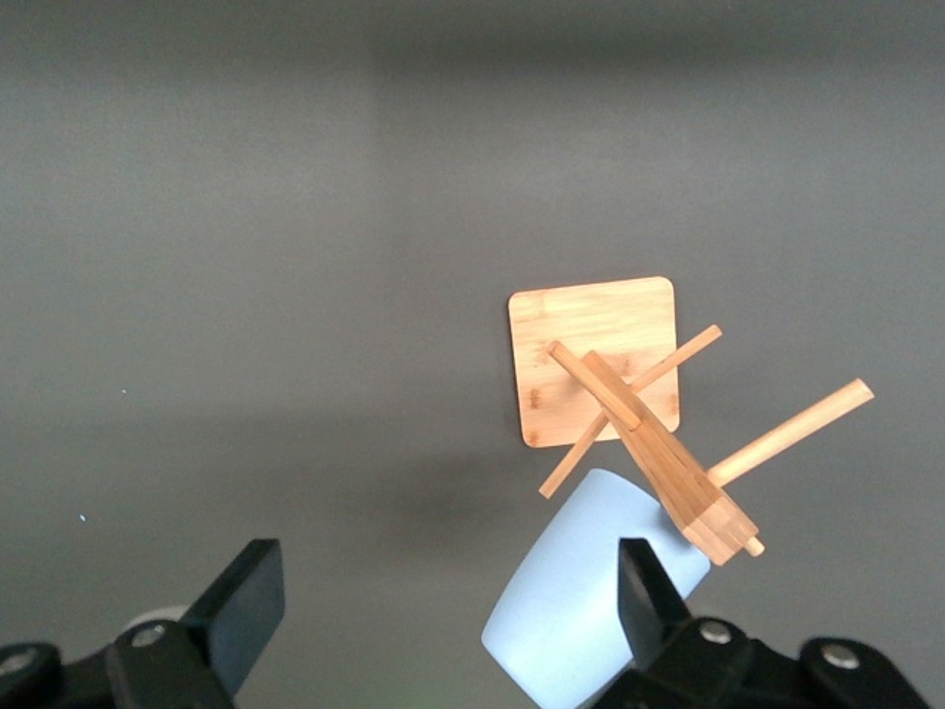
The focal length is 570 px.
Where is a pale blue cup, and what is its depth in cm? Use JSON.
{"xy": [552, 634], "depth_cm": 26.5}
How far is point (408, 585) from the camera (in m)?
0.63
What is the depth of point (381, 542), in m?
0.62
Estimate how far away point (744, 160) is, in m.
0.54
